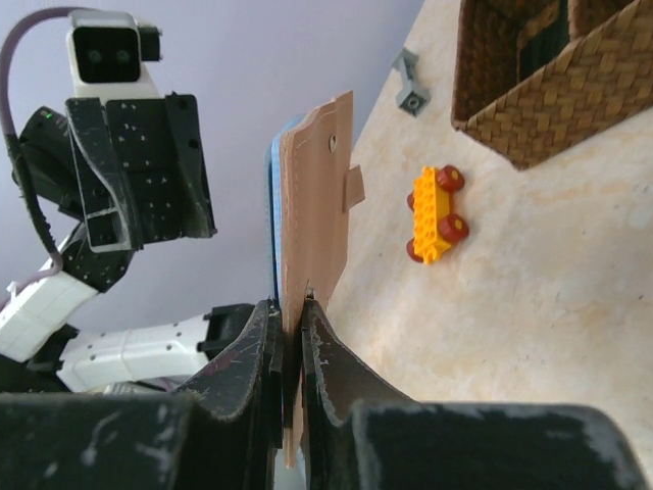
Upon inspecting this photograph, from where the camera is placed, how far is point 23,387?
19.73 inches

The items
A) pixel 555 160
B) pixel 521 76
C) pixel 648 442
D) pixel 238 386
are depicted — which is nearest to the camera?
pixel 238 386

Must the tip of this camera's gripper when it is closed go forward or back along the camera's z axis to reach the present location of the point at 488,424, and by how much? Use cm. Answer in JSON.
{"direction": "back", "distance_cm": 11.5}

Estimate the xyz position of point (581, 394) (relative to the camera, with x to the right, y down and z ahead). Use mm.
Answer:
(156, 92, 277)

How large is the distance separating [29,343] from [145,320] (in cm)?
33.3

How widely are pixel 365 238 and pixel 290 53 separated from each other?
37.6 cm

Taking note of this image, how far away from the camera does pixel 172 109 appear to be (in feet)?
0.961

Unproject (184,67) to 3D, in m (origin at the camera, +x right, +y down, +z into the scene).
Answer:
(-0.237, -0.294, 0.720)

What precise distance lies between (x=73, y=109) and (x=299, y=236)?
0.222 meters

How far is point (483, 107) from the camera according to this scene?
1.327 feet

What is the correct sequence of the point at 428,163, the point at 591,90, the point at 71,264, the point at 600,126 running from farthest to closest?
1. the point at 428,163
2. the point at 71,264
3. the point at 600,126
4. the point at 591,90

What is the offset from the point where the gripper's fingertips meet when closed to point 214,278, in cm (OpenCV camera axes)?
(-20.2, 4.1, 68.2)

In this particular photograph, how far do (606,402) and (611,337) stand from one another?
0.039 m

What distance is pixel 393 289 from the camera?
50.5 centimetres

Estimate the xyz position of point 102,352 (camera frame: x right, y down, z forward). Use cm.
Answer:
(-27.1, 13.0, 51.5)

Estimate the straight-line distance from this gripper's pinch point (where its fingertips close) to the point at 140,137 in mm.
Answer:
193

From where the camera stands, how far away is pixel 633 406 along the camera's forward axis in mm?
249

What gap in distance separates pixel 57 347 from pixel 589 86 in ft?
1.978

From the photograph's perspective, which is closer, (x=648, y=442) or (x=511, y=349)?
(x=648, y=442)

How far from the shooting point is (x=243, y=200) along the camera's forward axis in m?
0.808

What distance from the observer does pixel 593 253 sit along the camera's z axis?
30.6cm

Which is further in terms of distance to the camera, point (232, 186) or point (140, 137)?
point (232, 186)

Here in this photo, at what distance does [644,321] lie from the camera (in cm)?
26.1

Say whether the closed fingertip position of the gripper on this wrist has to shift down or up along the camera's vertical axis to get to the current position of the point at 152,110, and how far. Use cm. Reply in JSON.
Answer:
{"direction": "up", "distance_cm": 11.1}

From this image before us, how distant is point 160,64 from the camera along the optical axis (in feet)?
2.322

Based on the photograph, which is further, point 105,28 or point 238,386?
point 105,28

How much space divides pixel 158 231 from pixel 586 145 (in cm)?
32.0
